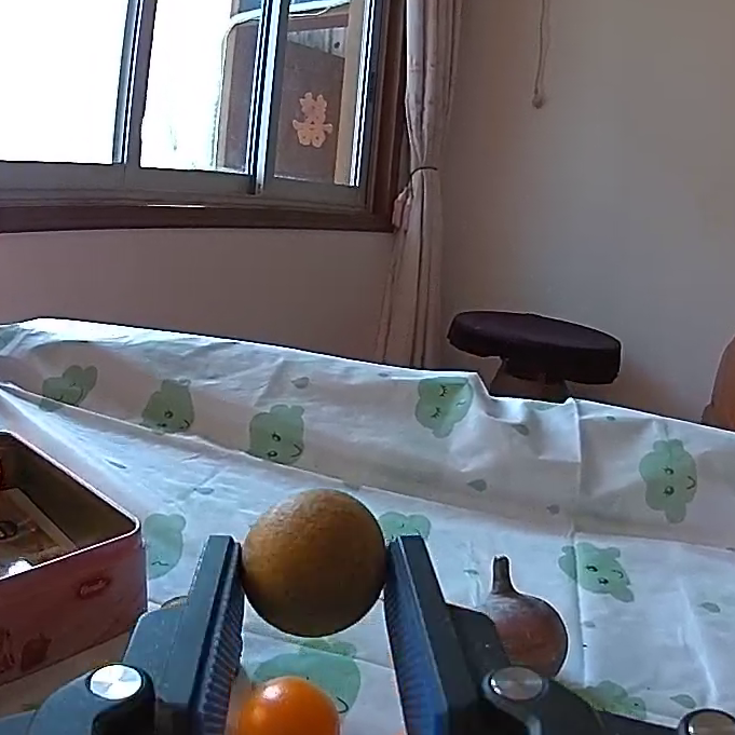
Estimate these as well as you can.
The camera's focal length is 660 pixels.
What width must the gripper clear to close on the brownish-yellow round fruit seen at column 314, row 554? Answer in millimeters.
About 24 mm, judging by the image.
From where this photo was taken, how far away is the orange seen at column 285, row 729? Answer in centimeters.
20.1 cm, roughly.
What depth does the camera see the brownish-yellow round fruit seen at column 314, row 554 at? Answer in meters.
Roughly 0.108 m from the viewpoint.
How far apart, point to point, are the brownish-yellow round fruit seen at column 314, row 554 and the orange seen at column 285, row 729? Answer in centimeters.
Just about 12.8 cm.
